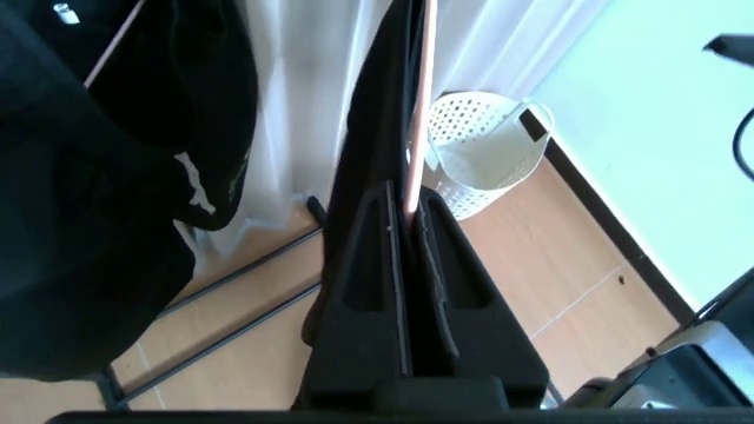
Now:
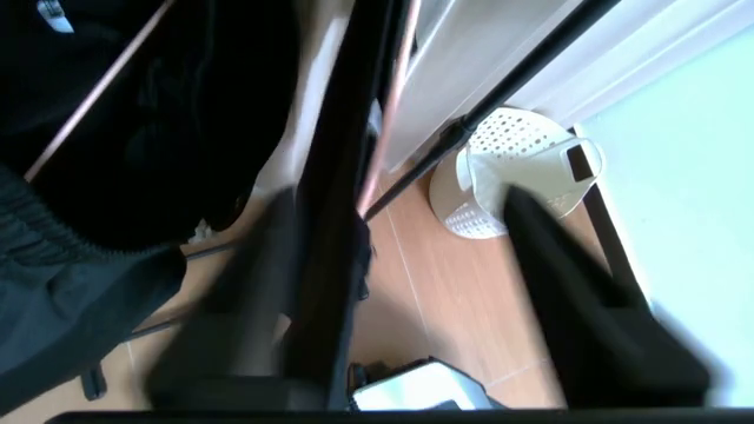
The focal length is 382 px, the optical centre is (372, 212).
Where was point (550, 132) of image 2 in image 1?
[500, 105]
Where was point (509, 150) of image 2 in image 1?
[470, 132]
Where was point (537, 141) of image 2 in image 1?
[492, 117]
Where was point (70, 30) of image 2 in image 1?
[76, 23]
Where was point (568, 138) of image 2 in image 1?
[516, 106]
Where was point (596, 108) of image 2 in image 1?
[536, 78]
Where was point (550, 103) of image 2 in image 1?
[493, 80]
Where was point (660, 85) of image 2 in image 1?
[583, 43]
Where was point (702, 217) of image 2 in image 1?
[655, 146]
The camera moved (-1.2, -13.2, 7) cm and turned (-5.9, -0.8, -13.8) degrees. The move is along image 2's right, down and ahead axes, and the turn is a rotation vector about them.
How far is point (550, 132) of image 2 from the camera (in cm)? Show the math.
In image 1: (500, 105)
Lens distortion: small
With the camera's turn undone = (500, 105) rotated by (5.9, 0.8, 13.8) degrees = (537, 97)
Parallax in y = 97 - 132 = -35 px
Pixels from centre = 97 - 212 = -115 px
Depth = (focal length * move down - pixels from centre * move ahead) / parallax = (382 * (-13.2) - (-115) * 7) / (-35) = (-5042.4 - (-805)) / (-35) = -4237.4 / (-35) = 121.1 cm
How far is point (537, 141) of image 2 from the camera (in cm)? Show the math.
In image 1: (492, 117)
Lens distortion: small
With the camera's turn undone = (492, 117) rotated by (5.9, 0.8, 13.8) degrees = (526, 107)
Parallax in y = 107 - 141 = -34 px
Pixels from centre = 107 - 212 = -105 px
Depth = (focal length * move down - pixels from centre * move ahead) / parallax = (382 * (-13.2) - (-105) * 7) / (-34) = (-5042.4 - (-735)) / (-34) = -4307.4 / (-34) = 126.7 cm
